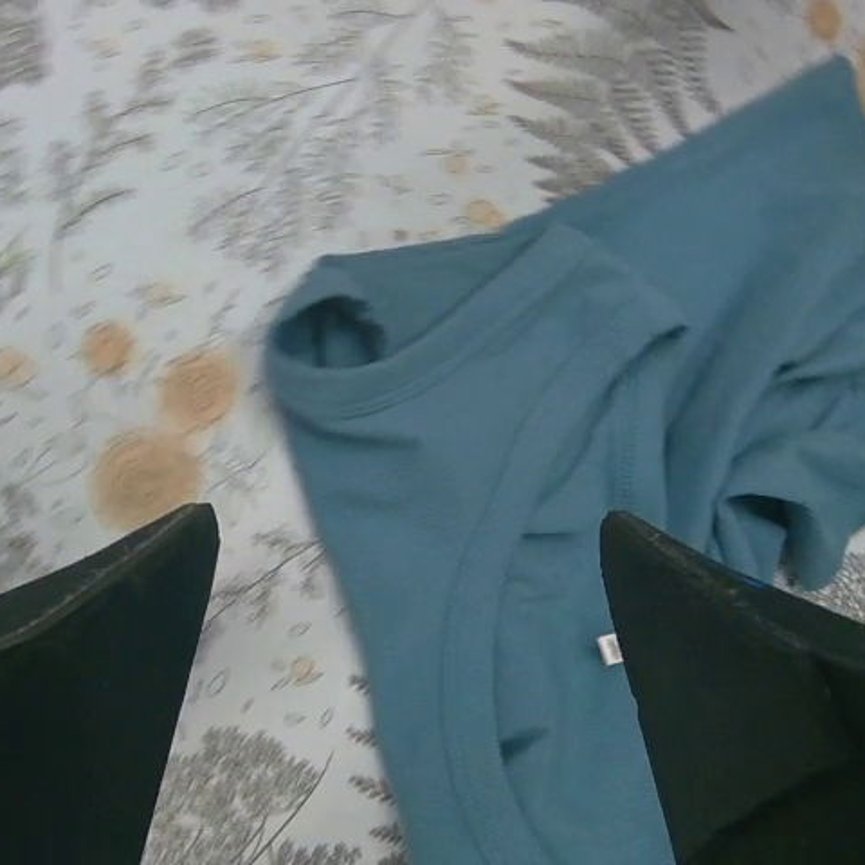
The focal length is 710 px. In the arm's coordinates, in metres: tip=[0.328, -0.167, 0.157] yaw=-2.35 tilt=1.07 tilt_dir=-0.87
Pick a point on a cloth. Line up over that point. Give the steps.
Cloth: at (669, 343)
Spot straight below the gripper: (354, 546)
Gap right in the picture ≈ 0.130 m
Gap up in the picture ≈ 0.086 m
Picture right, in the arm's axes = (cos(yaw), sin(yaw)) = (cos(-2.35), sin(-2.35)) = (-0.703, -0.711)
Picture up, in the arm's axes = (-sin(yaw), cos(yaw)) = (0.711, -0.703)
Move = gap right * picture right + gap up * picture up = 0.130 * (-0.703, -0.711) + 0.086 * (0.711, -0.703) = (-0.030, -0.153) m
Target = tip + move = (0.328, -0.167) + (-0.030, -0.153) = (0.298, -0.320) m
Length of the move = sqrt((-0.030)^2 + (-0.153)^2) = 0.156 m
Lined up already (within 0.02 m)? 0.156 >= 0.02, so no
